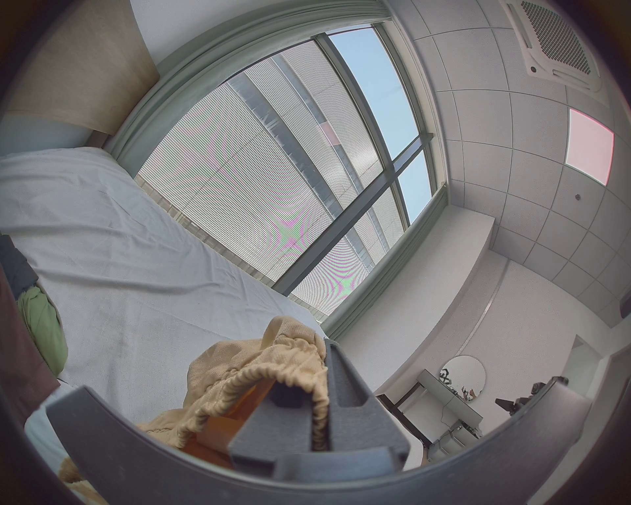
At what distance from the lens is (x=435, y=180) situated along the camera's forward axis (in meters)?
2.156

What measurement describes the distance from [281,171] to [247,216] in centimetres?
40.7

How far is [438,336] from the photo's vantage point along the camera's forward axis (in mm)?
1967

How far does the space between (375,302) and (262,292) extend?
1549mm

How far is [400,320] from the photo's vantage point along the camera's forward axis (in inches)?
70.19

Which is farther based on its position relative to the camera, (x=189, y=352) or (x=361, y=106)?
(x=361, y=106)

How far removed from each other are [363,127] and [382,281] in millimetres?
1692

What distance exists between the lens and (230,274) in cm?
88.7

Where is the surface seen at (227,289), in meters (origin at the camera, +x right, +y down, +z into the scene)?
(-0.401, 0.168, 0.724)

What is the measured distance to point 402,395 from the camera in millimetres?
1730

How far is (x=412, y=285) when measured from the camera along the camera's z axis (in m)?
1.951

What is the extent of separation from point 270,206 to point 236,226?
0.955 feet

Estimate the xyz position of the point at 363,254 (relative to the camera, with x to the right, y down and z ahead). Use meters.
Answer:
(0.545, 0.019, 1.862)

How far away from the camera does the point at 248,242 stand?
1226 millimetres

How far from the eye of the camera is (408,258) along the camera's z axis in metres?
2.135

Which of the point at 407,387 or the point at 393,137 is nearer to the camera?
the point at 393,137

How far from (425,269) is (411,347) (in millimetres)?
992

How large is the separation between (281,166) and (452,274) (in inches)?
86.79

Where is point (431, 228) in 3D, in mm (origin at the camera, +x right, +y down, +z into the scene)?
(1725, -360, 2221)

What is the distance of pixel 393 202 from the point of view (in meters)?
1.846

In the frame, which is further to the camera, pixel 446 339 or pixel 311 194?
pixel 446 339

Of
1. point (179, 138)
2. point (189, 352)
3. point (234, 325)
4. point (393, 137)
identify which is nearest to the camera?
point (189, 352)

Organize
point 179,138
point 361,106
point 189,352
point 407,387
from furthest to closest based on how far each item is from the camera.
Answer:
point 407,387 → point 361,106 → point 179,138 → point 189,352
